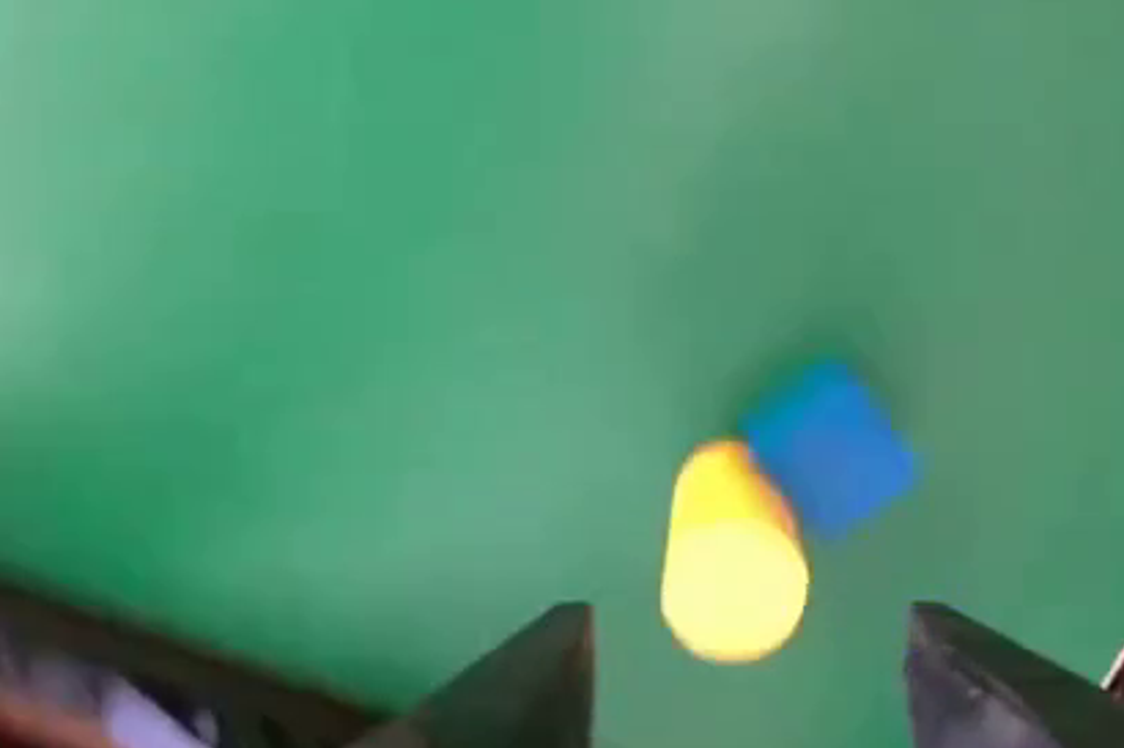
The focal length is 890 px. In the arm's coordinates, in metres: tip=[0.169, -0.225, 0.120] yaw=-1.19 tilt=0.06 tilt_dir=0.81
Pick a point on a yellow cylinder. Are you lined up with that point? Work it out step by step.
Yellow cylinder: at (736, 579)
Where the gripper would land: (729, 419)
Error right in the picture ≈ 0.001 m
Error up in the picture ≈ -0.020 m
Picture right, in the arm's axes = (cos(yaw), sin(yaw)) = (cos(-1.19), sin(-1.19)) = (0.372, -0.928)
Picture up, in the arm's axes = (-sin(yaw), cos(yaw)) = (0.928, 0.372)
Move = error right × picture right + error up × picture up = 0.001 × (0.372, -0.928) + (-0.020) × (0.928, 0.372) = (-0.018, -0.008) m
Goal = tip + move = (0.169, -0.225) + (-0.018, -0.008) = (0.151, -0.233) m
Distance to move = √((-0.018)² + (-0.008)²) = 0.01970 m
Lined up (within 0.02 m)? 0.01970 < 0.02, so yes
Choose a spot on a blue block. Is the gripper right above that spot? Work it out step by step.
Blue block: at (832, 456)
Where the gripper would land: (729, 419)
Error right in the picture ≈ 0.024 m
Error up in the picture ≈ -0.002 m
Picture right, in the arm's axes = (cos(yaw), sin(yaw)) = (cos(-1.19), sin(-1.19)) = (0.372, -0.928)
Picture up, in the arm's axes = (-sin(yaw), cos(yaw)) = (0.928, 0.372)
Move = error right × picture right + error up × picture up = 0.024 × (0.372, -0.928) + (-0.002) × (0.928, 0.372) = (0.007, -0.023) m
Goal = tip + move = (0.169, -0.225) + (0.007, -0.023) = (0.176, -0.248) m
Distance to move = √(0.007² + (-0.023)²) = 0.024 m
Lined up (within 0.02 m)? 0.024 ≥ 0.02, so no
